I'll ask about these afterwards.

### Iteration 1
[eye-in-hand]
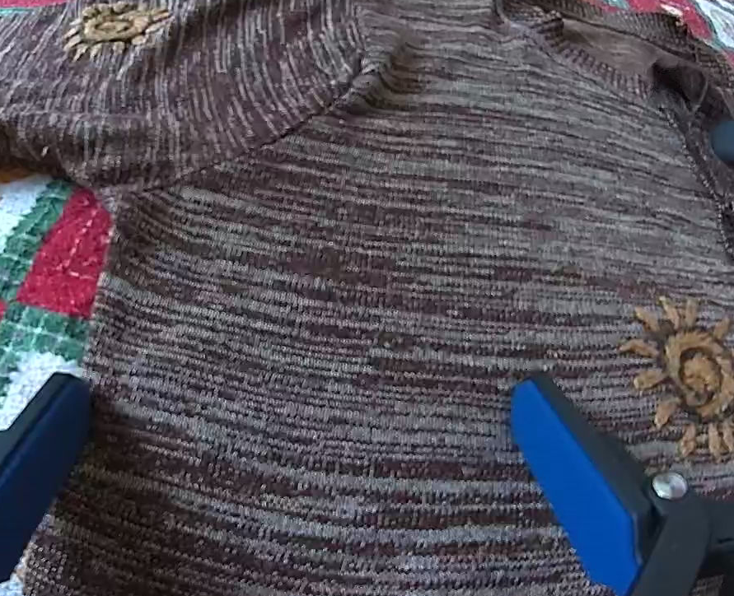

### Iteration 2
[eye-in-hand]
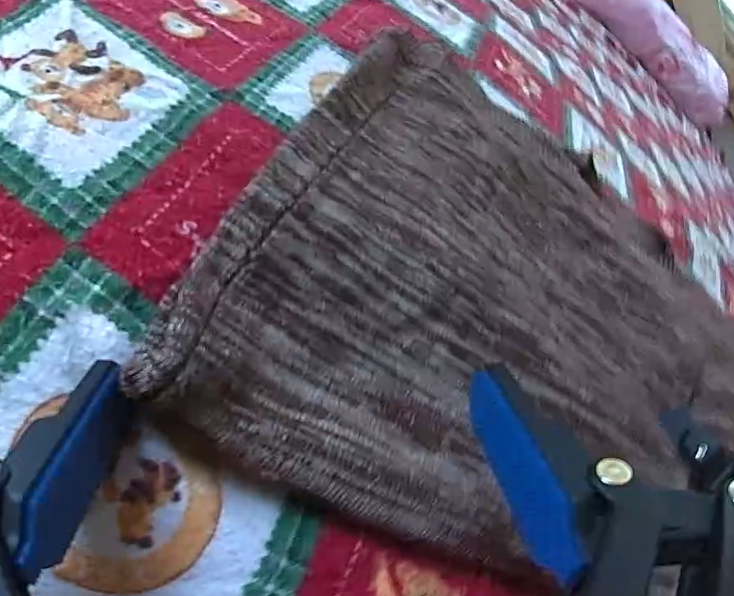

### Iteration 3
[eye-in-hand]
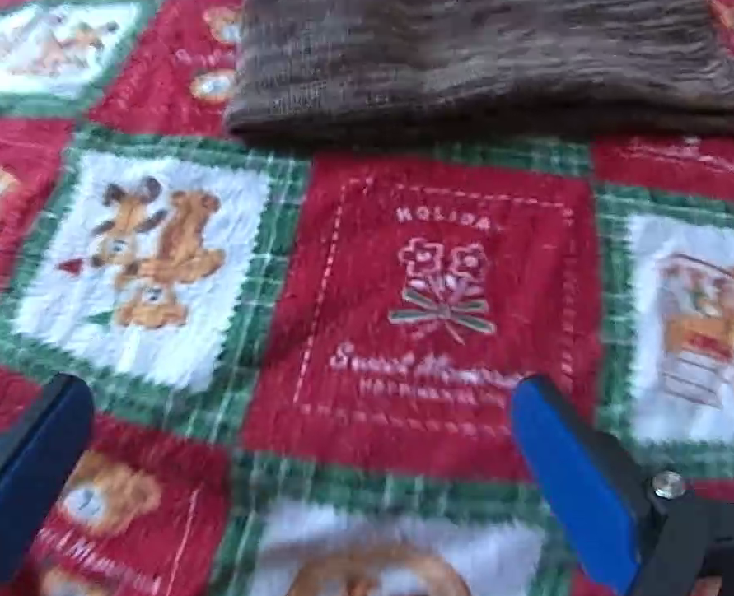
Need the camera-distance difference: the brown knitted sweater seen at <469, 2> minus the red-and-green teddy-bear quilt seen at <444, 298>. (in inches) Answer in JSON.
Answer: {"value_in": 1}
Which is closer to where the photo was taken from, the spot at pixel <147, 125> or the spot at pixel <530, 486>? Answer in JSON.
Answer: {"value": "spot at pixel <530, 486>"}
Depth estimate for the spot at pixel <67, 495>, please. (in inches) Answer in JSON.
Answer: {"value_in": 5}
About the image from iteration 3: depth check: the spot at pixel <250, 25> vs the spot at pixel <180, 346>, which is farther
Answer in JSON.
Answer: {"value": "spot at pixel <250, 25>"}
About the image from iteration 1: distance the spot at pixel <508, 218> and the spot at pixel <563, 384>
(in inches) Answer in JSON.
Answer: {"value_in": 2}
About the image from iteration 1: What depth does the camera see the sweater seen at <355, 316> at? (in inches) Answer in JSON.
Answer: {"value_in": 5}
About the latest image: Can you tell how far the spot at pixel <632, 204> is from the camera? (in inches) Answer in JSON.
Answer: {"value_in": 6}
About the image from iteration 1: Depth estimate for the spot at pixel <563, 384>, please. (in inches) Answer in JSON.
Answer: {"value_in": 5}
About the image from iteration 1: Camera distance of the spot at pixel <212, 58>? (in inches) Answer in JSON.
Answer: {"value_in": 7}
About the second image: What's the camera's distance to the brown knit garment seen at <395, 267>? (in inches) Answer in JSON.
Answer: {"value_in": 6}
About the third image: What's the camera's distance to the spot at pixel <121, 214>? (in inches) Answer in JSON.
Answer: {"value_in": 6}
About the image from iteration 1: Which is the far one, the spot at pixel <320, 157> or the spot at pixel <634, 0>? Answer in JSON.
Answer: {"value": "spot at pixel <634, 0>"}
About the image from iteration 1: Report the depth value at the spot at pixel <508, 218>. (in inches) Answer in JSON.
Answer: {"value_in": 6}
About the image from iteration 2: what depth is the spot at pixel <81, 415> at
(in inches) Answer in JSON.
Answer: {"value_in": 3}
